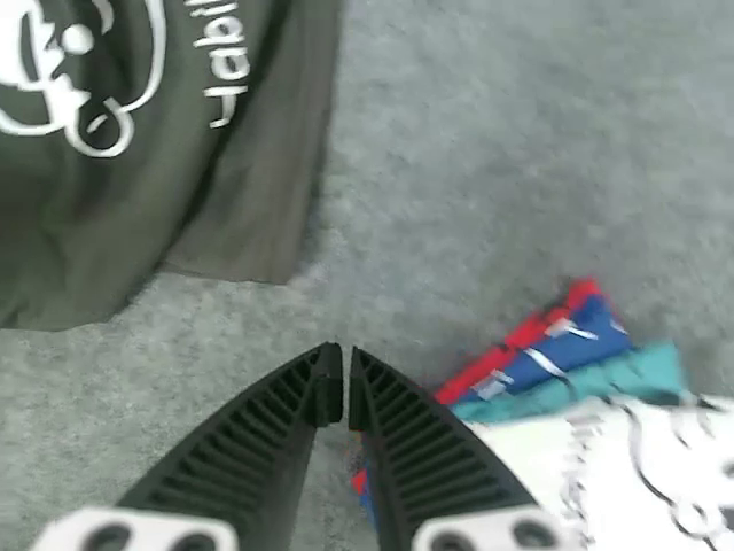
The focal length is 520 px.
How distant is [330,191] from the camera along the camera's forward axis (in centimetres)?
26.3

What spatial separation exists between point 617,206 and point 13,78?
0.988 ft

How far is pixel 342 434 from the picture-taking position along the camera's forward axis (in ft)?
0.92

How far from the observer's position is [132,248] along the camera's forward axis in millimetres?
231

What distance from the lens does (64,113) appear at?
0.701 ft

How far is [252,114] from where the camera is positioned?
24.9 cm

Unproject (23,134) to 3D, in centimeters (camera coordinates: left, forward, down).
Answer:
(14.7, 21.4, -5.8)

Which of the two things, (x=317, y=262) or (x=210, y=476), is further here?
(x=317, y=262)

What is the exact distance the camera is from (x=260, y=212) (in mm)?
256

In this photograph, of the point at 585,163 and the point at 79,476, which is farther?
the point at 585,163

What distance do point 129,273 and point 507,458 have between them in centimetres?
19.0

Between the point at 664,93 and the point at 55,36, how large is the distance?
0.31 meters

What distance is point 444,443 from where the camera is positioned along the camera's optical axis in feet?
0.32

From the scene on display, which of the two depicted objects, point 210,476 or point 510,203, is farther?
point 510,203

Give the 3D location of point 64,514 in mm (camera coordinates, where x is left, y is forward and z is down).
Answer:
(154, 254, 117)

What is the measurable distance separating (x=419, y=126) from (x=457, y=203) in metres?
0.04

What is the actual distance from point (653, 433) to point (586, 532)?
5.7 cm

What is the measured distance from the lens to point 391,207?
0.27 meters

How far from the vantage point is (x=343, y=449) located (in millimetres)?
281

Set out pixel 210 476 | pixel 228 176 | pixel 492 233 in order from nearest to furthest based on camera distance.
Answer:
1. pixel 210 476
2. pixel 228 176
3. pixel 492 233

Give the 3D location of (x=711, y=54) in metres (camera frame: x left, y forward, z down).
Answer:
(-0.194, 0.300, -0.129)

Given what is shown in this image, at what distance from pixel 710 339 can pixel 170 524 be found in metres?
0.34

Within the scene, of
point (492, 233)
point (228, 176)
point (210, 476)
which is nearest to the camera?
point (210, 476)
